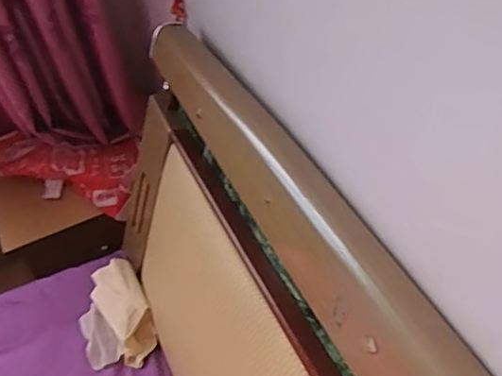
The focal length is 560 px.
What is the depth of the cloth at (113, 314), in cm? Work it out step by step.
Endpoints: (111, 259), (138, 369)
Actual span ~ 20.9 cm
Apparent span = sqrt((138 - 111)**2 + (369 - 259)**2) = 113 px
Distance = focal length * actual span / apparent span = 560 * 20.9 / 113 = 103.6 cm
